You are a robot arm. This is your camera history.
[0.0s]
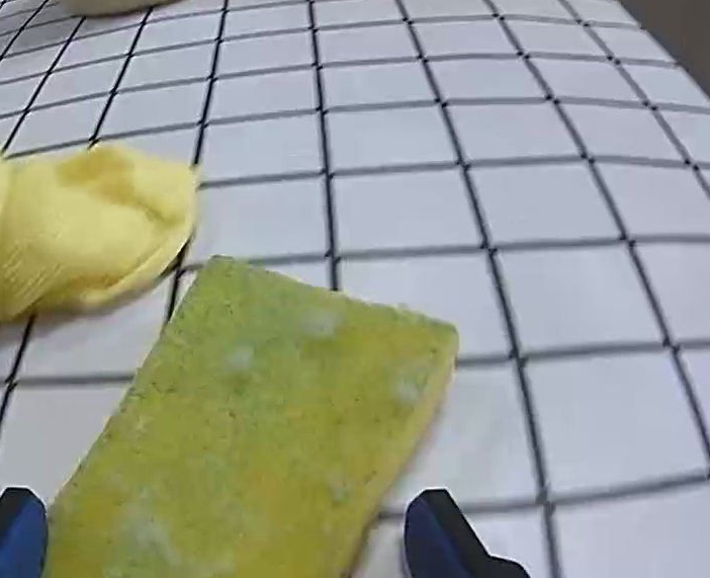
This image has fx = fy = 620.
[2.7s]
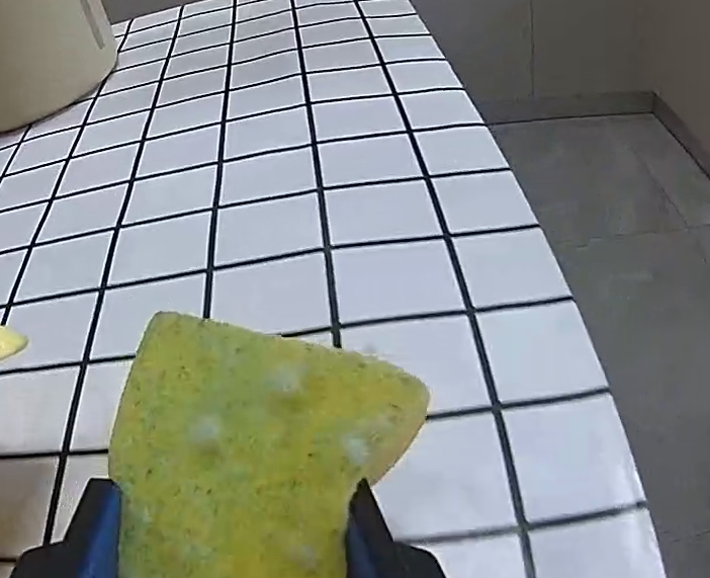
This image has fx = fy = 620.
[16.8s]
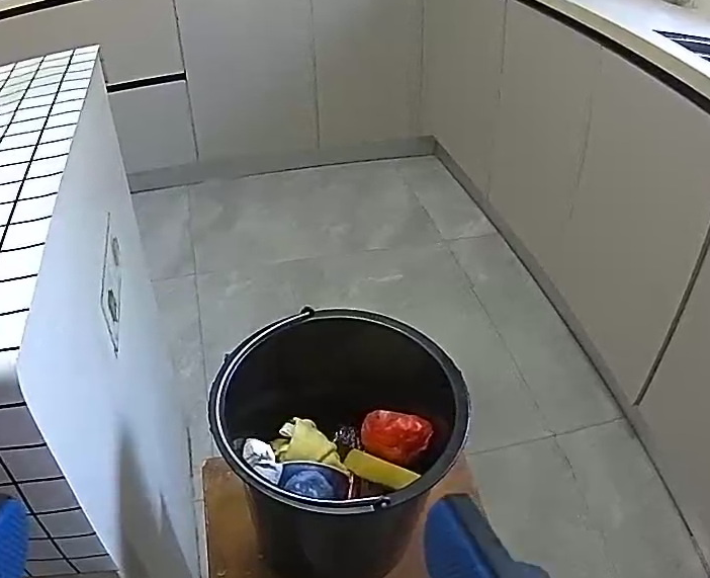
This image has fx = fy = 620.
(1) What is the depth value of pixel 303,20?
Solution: 193.4 cm.
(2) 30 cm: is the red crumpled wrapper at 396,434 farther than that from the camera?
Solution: Yes.
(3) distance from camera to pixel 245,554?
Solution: 68.8 cm.
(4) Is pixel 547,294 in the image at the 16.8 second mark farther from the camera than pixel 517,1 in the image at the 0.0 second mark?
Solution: Yes.
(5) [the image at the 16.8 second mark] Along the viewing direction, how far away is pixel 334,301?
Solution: 172.8 cm.
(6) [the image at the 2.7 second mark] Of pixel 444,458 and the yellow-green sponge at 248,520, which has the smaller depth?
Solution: The yellow-green sponge at 248,520.
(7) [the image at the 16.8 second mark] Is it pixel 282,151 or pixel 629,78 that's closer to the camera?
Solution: Pixel 629,78.
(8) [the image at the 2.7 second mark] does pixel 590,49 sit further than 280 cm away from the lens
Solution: No.
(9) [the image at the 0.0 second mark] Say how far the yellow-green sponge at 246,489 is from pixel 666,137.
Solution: 20.3 cm.
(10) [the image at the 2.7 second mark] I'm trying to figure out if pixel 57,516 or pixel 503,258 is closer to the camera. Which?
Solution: Pixel 57,516.
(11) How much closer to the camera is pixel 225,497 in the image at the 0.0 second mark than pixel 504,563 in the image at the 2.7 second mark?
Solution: 3.2 cm.
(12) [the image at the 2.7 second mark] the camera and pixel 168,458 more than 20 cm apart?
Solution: No.
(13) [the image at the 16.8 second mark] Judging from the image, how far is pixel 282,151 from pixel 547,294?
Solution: 108.0 cm.
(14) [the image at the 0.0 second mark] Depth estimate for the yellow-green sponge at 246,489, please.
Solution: 11.5 cm.
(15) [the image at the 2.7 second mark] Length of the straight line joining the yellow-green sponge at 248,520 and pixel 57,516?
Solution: 9.9 cm.
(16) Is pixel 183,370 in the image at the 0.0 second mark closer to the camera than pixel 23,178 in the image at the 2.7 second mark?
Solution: Yes.
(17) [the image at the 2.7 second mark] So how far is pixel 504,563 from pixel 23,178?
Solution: 31.1 cm.
